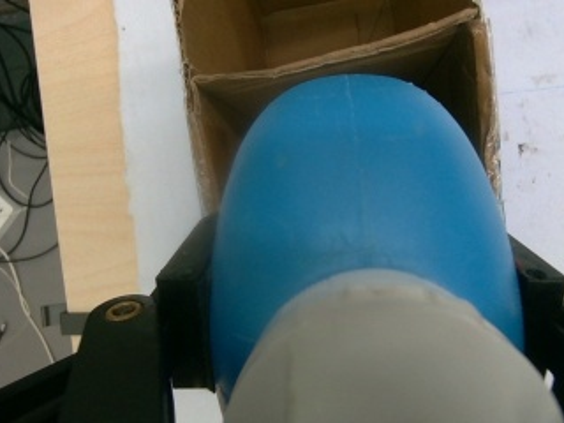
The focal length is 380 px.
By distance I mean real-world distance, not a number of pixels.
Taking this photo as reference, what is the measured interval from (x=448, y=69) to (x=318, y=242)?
0.341 ft

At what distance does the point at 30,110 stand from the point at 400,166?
1.204 metres

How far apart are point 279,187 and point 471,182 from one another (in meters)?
0.040

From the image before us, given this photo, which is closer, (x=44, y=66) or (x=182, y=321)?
(x=182, y=321)

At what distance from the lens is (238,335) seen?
72mm

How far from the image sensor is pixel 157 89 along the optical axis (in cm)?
31.6

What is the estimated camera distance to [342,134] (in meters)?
0.079

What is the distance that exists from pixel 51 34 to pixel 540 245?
43.8cm

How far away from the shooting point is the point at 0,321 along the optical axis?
115.1cm

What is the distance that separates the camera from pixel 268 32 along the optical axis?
11.25 inches

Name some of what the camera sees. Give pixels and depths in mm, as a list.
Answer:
- box (337, 39): 280 mm

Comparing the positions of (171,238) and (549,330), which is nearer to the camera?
(549,330)

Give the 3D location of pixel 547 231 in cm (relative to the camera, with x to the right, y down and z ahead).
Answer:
(19.1, 1.5, 26.2)

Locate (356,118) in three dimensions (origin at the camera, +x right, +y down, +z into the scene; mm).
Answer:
(16, -20, 80)

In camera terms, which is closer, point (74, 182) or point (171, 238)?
point (171, 238)

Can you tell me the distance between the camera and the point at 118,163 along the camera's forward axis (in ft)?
1.124

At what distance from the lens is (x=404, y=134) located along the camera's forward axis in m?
0.078

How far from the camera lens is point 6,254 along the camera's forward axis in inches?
44.49
